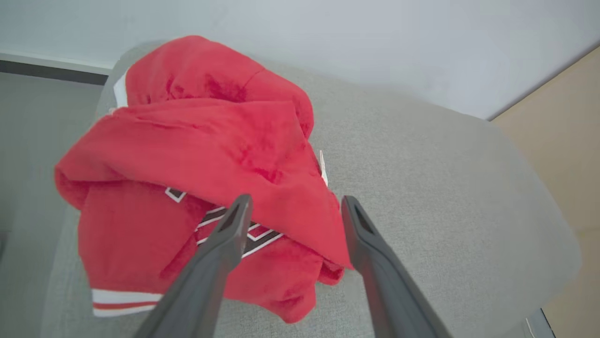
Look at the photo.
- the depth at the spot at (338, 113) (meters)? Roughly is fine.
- Around 0.37 meters.
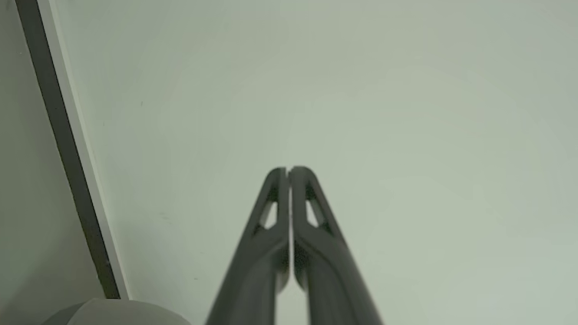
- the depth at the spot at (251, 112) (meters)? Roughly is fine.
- Around 0.73 meters.
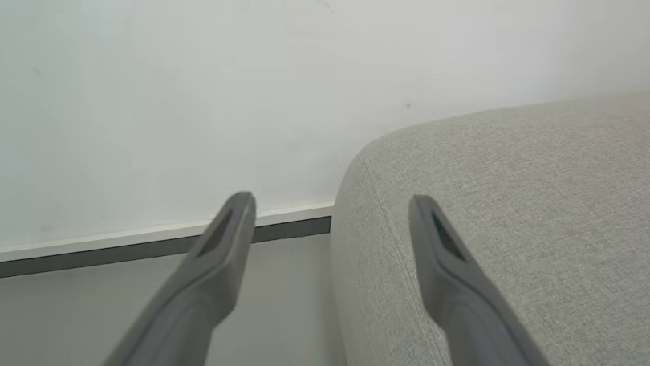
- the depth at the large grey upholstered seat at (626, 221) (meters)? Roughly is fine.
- Around 0.24 meters.
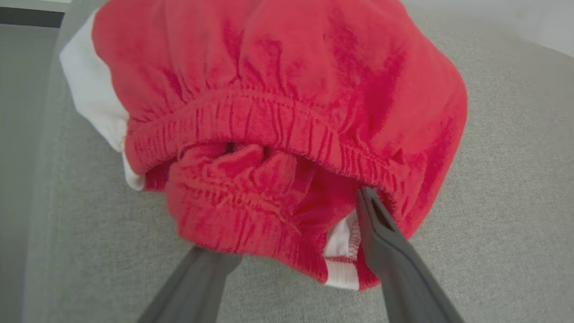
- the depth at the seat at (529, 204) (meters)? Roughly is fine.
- Around 0.17 meters.
